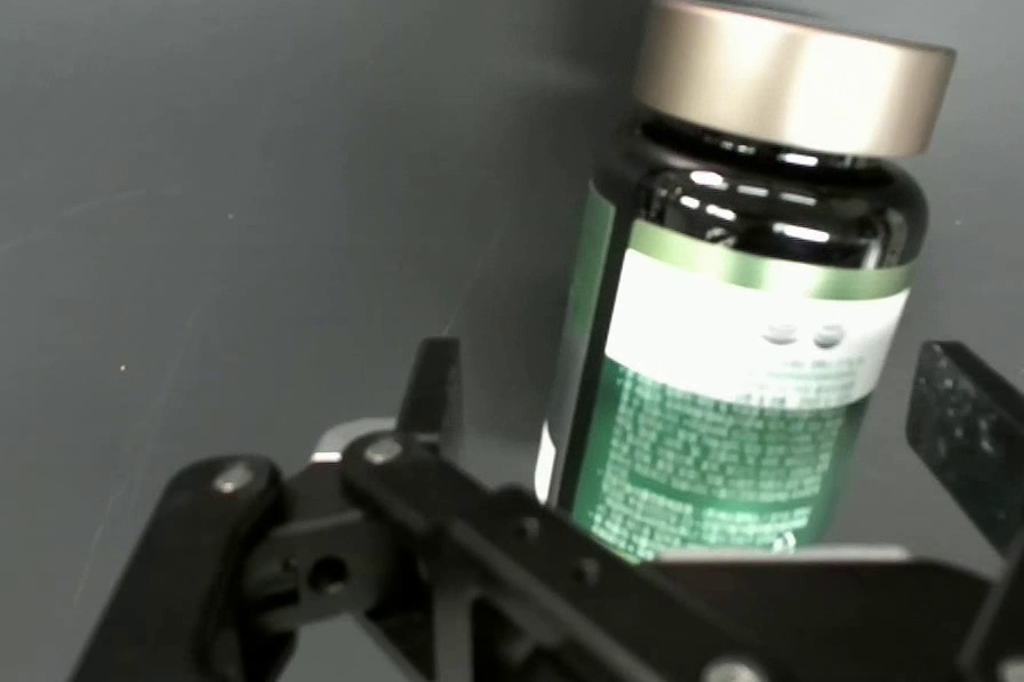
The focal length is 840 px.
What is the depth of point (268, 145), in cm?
19.7
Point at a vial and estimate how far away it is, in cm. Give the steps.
Position in the image: (756, 215)
Edges: (576, 259), (896, 325)
Size in pixels = sqrt((896 - 576)^2 + (325 - 259)^2) = 327 px
Actual size ≈ 6.1 cm
Distance from the camera = focal length * actual size / size in pixels = 840 * 6.1 / 327 = 15.7 cm
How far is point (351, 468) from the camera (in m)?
0.110
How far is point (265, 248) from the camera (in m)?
0.206
